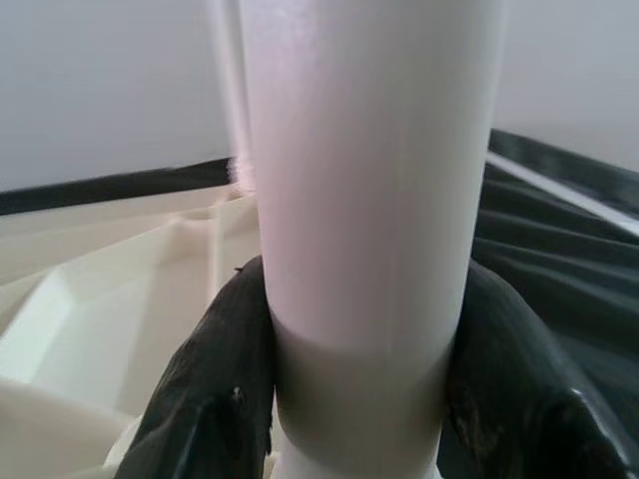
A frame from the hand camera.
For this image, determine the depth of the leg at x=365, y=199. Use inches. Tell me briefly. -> Looks like 2.2 inches.
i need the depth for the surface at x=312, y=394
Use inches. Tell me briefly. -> Maybe 2.7 inches.
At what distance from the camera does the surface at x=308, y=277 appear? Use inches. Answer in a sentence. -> It's about 2.4 inches away.
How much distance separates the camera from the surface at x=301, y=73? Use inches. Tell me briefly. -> Around 2.1 inches.
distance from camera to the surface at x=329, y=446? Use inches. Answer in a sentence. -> The camera is 2.8 inches from the surface at x=329, y=446.
